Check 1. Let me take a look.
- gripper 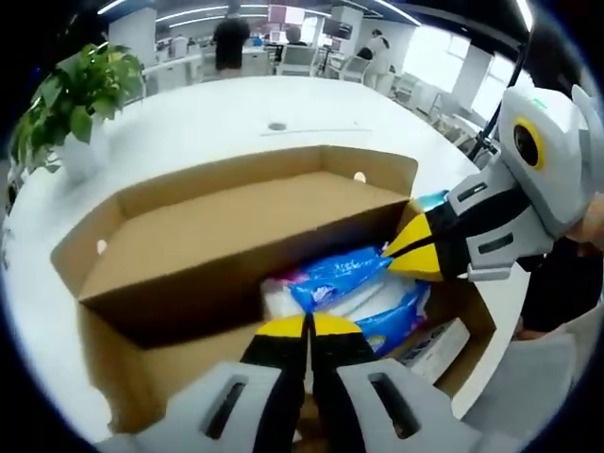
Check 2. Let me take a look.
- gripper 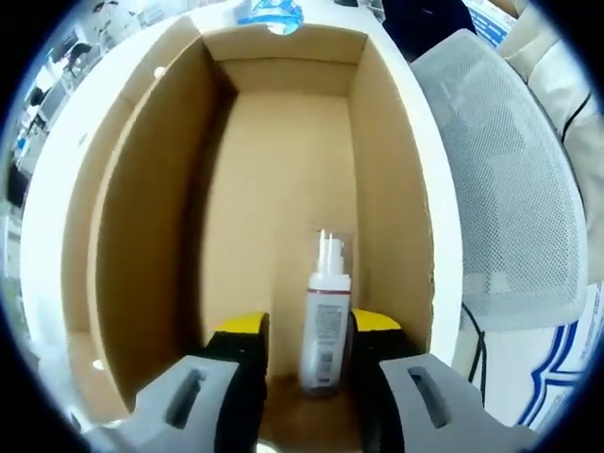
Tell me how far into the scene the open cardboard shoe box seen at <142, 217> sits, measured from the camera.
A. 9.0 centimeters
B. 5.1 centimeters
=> A
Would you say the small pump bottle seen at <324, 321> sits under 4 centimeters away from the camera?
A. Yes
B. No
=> B
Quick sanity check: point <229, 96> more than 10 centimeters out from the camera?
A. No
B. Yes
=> B
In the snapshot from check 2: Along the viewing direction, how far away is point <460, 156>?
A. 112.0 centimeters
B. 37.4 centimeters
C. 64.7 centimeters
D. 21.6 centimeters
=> D
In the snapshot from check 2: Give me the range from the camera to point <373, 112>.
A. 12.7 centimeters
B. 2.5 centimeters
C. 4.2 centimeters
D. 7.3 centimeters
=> A
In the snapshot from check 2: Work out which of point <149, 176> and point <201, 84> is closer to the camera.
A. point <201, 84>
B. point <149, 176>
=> B
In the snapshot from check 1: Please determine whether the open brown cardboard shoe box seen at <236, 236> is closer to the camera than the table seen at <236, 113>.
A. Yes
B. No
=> A
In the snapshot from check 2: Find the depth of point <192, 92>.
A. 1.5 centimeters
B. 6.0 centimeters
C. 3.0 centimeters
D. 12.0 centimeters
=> D
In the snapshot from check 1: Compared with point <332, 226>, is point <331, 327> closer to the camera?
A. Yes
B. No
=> A
